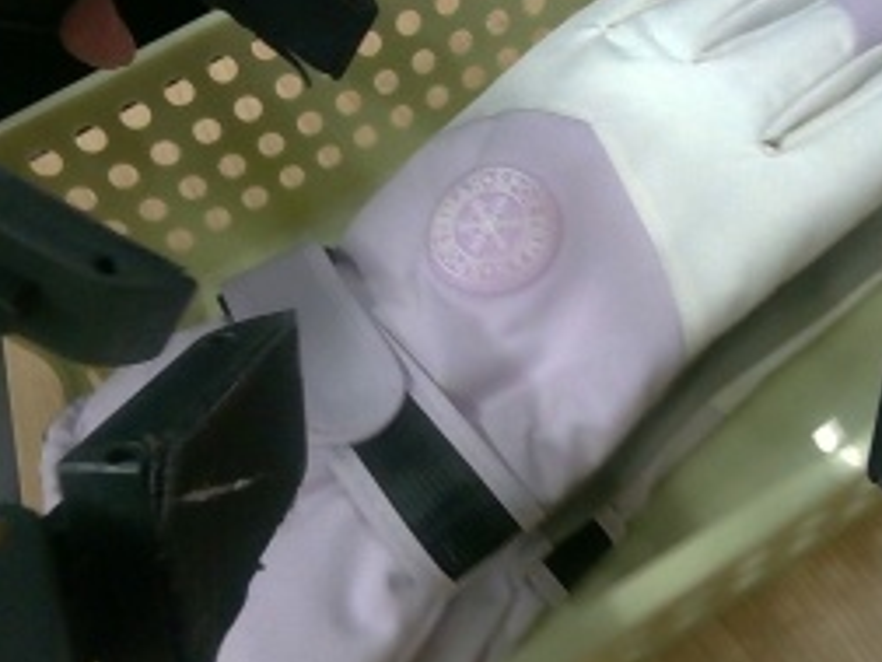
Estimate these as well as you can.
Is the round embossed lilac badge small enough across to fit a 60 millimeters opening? Yes
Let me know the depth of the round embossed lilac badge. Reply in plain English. Looking through the camera, the round embossed lilac badge is about 163 millimeters away.
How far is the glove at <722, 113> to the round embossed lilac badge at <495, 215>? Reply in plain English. Measured in 3D, the distance from the glove at <722, 113> to the round embossed lilac badge at <495, 215> is 53 millimeters.
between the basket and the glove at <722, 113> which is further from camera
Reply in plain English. Between the glove at <722, 113> and the basket, the one that lies farther from the camera is the basket.
